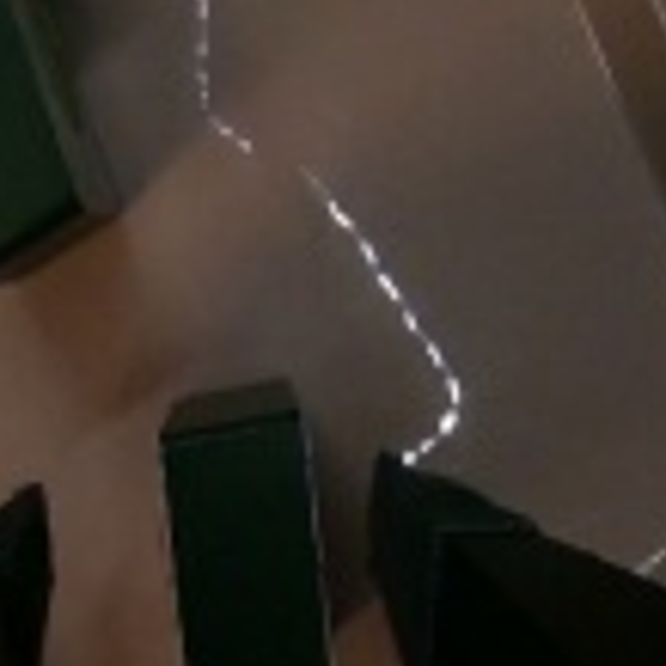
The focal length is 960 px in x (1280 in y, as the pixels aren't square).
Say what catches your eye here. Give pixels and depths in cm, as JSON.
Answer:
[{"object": "flat pink tray", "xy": [601, 119], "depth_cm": 17.1}, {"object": "end block", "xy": [247, 638], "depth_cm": 12.7}]

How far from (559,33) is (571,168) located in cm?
1.7

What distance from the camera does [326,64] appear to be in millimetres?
166

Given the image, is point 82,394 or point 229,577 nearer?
point 229,577

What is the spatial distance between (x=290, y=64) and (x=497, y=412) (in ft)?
0.186

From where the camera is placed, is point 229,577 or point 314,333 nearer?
point 229,577

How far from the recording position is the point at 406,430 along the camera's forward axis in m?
0.169

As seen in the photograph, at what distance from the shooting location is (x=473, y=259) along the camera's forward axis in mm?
169

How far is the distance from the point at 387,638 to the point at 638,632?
78mm

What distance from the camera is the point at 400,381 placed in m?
0.168

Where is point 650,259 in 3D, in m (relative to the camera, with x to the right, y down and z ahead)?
(0.052, -0.009, 0.173)

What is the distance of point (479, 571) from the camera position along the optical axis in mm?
112

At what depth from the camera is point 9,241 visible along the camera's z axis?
12.3cm

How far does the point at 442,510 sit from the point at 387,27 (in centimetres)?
7.0

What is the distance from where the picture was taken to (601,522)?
0.173m

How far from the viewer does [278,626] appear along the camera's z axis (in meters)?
0.128

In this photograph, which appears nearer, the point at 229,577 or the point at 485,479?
the point at 229,577

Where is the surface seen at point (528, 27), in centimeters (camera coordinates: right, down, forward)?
(3.2, -3.8, 17.0)
